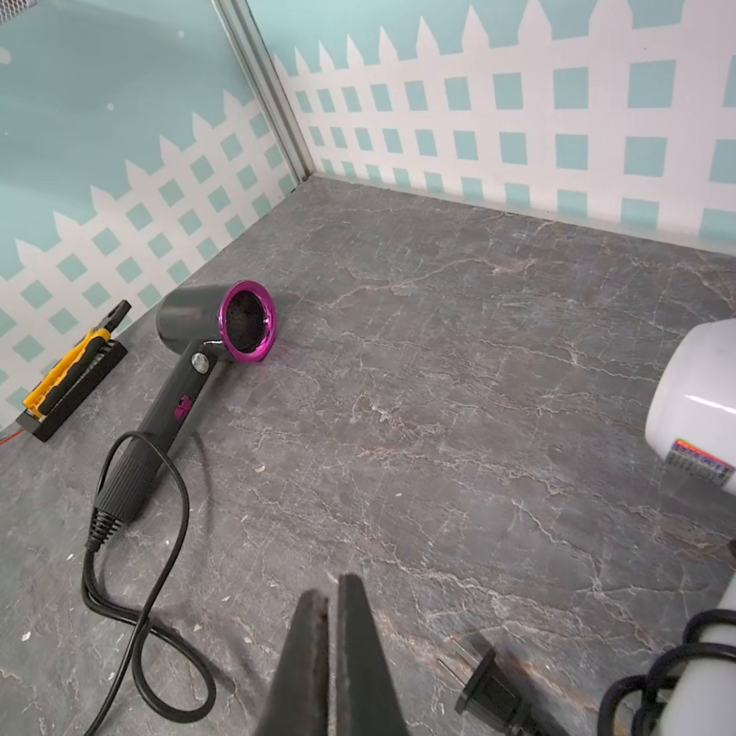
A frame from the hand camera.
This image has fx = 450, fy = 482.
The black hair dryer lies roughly 0.347 metres from the fingertips.
